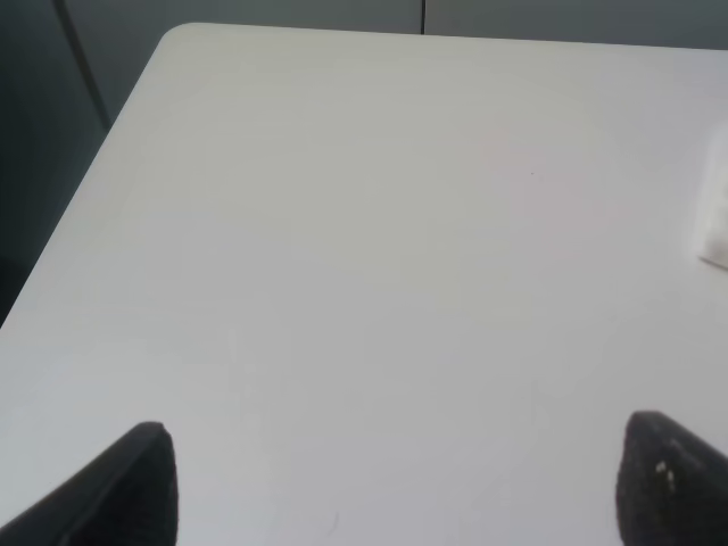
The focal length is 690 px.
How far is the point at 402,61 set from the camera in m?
0.610

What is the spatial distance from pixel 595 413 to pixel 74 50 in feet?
2.417

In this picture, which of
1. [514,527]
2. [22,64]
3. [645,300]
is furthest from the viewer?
[22,64]

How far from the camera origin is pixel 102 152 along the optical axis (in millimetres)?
521

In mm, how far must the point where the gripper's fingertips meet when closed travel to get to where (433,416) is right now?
270

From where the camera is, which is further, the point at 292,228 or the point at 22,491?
the point at 292,228

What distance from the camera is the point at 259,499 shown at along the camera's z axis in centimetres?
35.5

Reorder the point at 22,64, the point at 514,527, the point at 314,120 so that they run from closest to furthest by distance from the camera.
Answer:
1. the point at 514,527
2. the point at 314,120
3. the point at 22,64

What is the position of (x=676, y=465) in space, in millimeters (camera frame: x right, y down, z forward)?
(44, 27, 101)

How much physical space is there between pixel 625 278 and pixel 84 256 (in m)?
0.355

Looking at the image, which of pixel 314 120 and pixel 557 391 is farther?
pixel 314 120

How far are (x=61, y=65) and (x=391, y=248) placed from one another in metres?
0.590

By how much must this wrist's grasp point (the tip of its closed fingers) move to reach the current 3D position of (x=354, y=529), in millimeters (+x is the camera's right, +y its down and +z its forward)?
(-11, 96, 223)

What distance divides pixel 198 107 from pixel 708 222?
395 mm

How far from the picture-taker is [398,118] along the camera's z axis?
1.833 ft

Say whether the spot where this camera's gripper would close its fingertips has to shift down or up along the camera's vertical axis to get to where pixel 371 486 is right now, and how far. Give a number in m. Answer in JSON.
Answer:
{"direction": "down", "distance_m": 0.079}

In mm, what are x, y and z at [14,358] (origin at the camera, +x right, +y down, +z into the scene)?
(-207, 47, 405)

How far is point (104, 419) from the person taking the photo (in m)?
0.382

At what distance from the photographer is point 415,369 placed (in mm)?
407

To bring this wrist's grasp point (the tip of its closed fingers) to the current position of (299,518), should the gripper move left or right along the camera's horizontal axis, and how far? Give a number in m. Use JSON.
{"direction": "left", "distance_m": 0.039}

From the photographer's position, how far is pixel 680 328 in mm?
432

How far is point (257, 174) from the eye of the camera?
20.14 inches

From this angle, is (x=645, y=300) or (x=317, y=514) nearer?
(x=317, y=514)

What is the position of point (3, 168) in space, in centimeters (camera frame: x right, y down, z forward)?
(-47.3, -14.0, 90.0)

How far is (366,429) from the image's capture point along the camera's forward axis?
0.381 meters

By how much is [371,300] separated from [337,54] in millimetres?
278

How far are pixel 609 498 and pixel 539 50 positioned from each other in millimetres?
415
